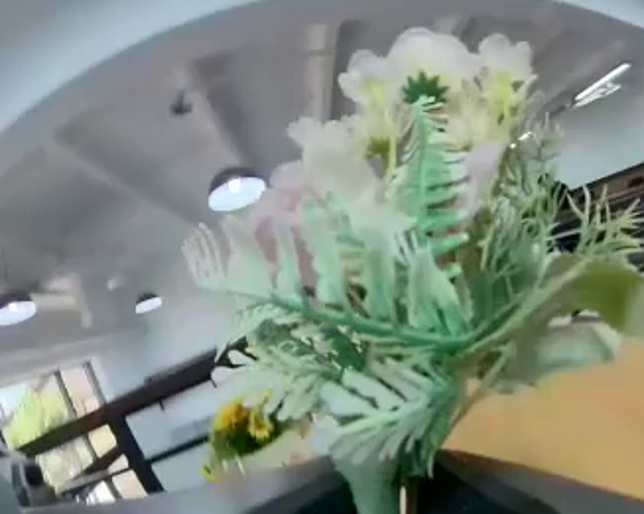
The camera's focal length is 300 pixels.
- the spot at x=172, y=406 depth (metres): 5.2
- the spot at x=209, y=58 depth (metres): 2.6
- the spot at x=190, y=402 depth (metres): 5.2
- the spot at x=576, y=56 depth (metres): 2.8
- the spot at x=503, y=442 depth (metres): 0.3
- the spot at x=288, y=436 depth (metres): 0.4
